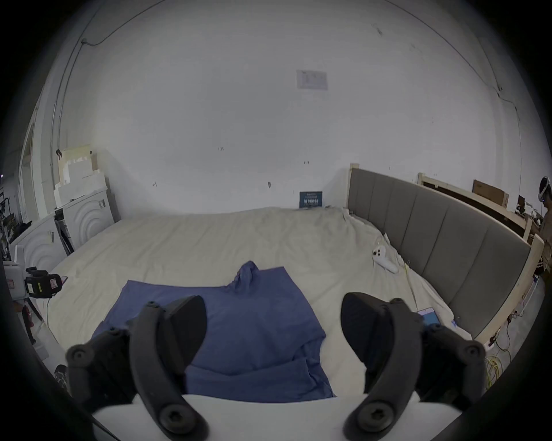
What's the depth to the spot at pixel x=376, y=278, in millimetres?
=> It's roughly 473 mm from the lens.
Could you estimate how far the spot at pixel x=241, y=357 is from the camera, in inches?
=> 11.0 in or so.
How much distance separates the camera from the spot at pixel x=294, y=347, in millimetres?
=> Around 303 mm.
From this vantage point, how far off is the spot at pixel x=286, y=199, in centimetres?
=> Estimated at 122.4 cm.
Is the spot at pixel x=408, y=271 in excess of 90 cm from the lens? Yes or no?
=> no
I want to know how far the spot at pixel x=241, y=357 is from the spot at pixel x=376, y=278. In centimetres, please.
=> Around 47.8 cm.
